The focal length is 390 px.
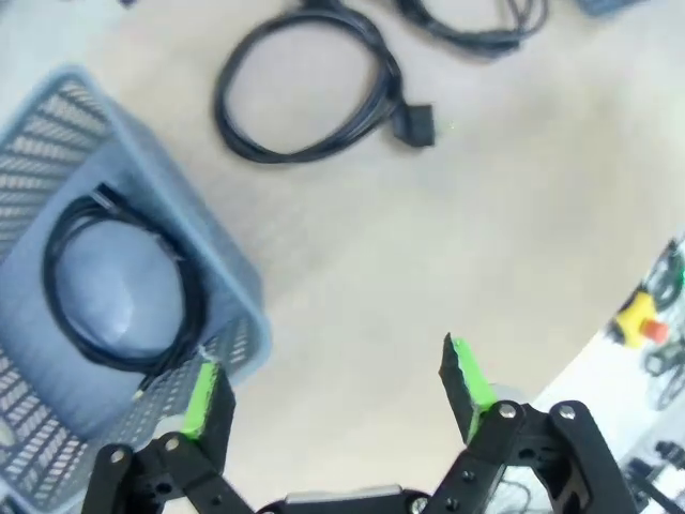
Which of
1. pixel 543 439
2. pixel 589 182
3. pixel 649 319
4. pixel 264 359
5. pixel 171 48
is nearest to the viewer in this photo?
pixel 543 439

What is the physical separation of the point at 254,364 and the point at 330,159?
0.188 meters

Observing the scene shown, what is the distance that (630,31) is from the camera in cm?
34.3

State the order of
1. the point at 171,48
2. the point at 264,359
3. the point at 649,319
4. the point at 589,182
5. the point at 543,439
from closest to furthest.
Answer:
1. the point at 543,439
2. the point at 264,359
3. the point at 171,48
4. the point at 589,182
5. the point at 649,319

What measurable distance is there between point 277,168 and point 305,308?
125 mm

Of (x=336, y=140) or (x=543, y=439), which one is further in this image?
(x=336, y=140)

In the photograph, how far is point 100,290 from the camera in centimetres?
31.0

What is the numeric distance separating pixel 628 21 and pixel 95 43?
2.063 ft

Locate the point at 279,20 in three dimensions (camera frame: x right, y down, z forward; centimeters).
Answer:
(-5.5, -20.6, 28.4)

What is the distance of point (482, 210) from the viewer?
0.351 m

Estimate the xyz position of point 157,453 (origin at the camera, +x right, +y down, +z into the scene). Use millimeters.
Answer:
(-51, 52, 89)

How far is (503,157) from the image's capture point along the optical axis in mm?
346

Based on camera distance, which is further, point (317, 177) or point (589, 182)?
point (589, 182)

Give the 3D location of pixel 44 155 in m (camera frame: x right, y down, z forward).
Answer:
(-0.230, -0.082, 0.226)

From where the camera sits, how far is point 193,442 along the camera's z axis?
0.091 metres

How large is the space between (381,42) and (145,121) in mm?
217

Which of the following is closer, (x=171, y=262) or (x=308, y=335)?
(x=171, y=262)

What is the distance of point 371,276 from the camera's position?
0.347m

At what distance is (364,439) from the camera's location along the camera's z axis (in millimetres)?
375

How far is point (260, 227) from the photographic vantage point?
0.326 metres

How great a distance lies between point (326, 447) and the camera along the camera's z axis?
0.371 metres

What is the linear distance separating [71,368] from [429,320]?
36.6 centimetres

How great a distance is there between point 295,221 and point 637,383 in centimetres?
76.5
